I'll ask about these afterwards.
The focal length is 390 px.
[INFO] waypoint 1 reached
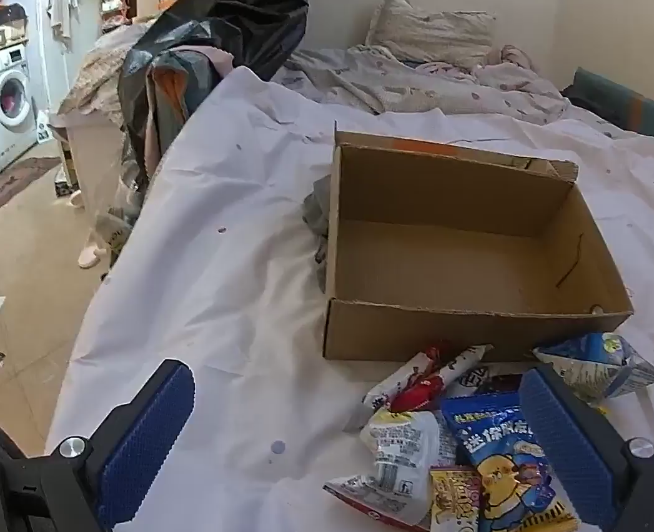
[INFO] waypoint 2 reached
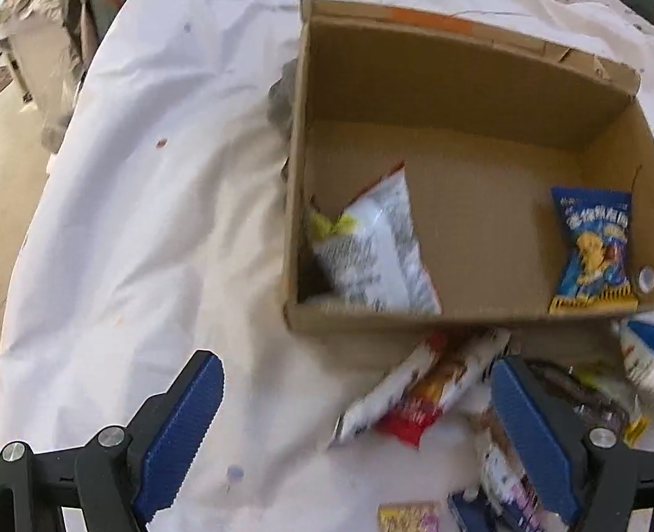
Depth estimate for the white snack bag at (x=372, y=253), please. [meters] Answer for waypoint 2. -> 0.207 metres.
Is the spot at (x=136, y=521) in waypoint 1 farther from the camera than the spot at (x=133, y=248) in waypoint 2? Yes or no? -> No.
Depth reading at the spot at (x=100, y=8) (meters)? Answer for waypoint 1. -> 2.453 metres.
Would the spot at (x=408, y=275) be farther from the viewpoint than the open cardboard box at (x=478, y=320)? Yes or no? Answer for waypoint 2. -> Yes.
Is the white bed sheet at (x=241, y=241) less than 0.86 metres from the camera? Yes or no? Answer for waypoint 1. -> Yes.
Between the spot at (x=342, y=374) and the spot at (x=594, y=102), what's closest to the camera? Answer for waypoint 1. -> The spot at (x=342, y=374).
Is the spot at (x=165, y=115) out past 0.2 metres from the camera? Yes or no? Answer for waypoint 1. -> Yes.
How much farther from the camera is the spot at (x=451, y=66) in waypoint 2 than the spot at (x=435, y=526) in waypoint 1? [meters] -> 0.051 metres.
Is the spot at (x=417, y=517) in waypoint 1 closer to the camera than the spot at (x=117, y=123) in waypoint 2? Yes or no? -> Yes.
